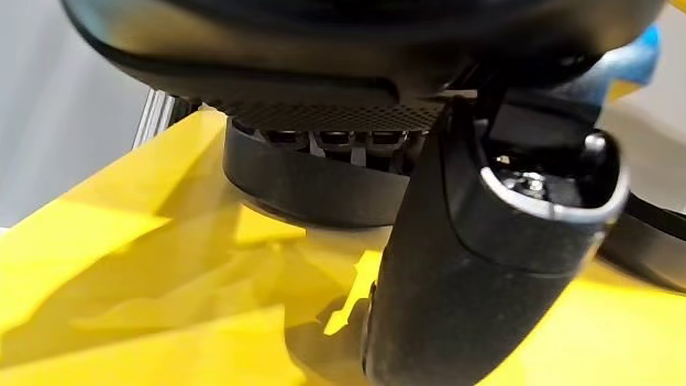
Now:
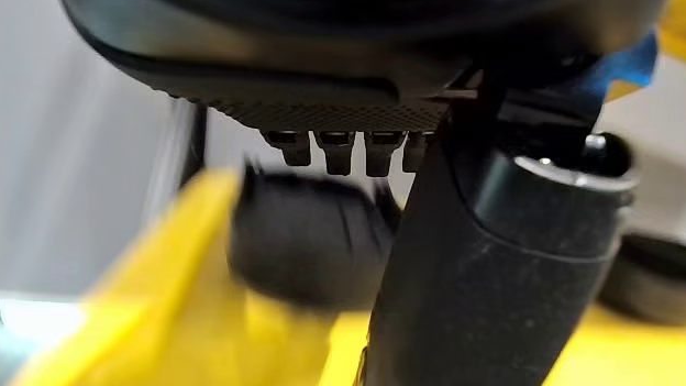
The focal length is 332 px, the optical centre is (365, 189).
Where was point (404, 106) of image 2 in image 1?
on the gripper
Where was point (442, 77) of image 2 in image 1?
on the gripper
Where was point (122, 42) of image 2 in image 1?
on the gripper
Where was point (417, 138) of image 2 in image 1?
on the gripper
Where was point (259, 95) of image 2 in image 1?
on the gripper
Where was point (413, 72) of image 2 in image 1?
on the gripper
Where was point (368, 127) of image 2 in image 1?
on the gripper
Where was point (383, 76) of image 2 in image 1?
on the gripper
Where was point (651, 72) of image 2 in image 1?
on the gripper
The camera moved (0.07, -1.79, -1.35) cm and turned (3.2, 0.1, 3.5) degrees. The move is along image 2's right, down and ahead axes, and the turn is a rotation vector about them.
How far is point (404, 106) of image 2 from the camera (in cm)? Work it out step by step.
In image 1: it moves with the camera, so can't triangulate
Depth ≈ 7.4 cm
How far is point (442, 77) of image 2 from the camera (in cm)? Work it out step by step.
In image 1: it moves with the camera, so can't triangulate
Depth ≈ 6.2 cm
